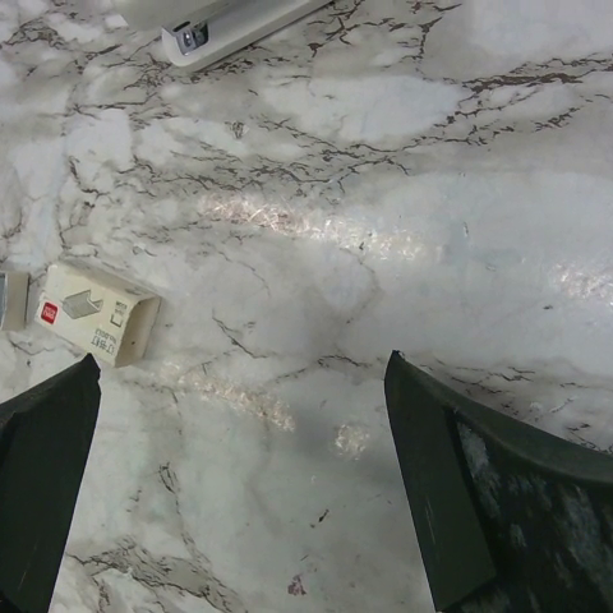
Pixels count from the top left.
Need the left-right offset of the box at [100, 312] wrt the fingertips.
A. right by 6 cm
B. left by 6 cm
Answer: B.
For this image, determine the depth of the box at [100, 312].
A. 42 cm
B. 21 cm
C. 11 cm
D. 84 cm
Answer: B.
